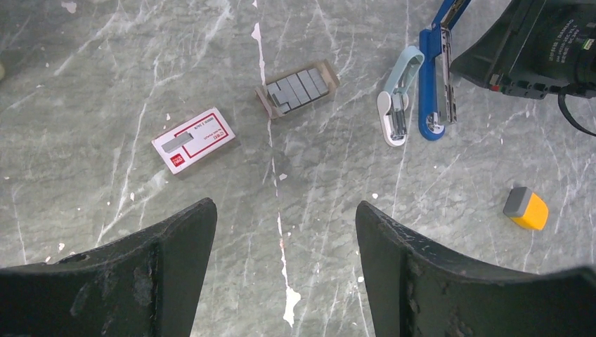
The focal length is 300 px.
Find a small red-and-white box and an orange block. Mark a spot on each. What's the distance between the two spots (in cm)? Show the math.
Small red-and-white box: pixel (194, 139), depth: about 28.7 cm
Orange block: pixel (527, 209), depth: about 39.6 cm
Offset in the image plane: about 40.9 cm
Depth offset = 39.6 - 28.7 = 10.9 cm
Straight-line distance = sqrt(offset in the image plane^2 + depth offset^2) = sqrt(40.9^2 + 10.9^2) = 42.3 cm
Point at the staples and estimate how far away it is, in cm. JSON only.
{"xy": [299, 88], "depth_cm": 33.9}
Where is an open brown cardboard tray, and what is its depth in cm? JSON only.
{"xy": [267, 103], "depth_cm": 31.9}
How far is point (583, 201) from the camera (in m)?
0.465
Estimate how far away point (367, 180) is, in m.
0.355
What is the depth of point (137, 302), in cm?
7.7
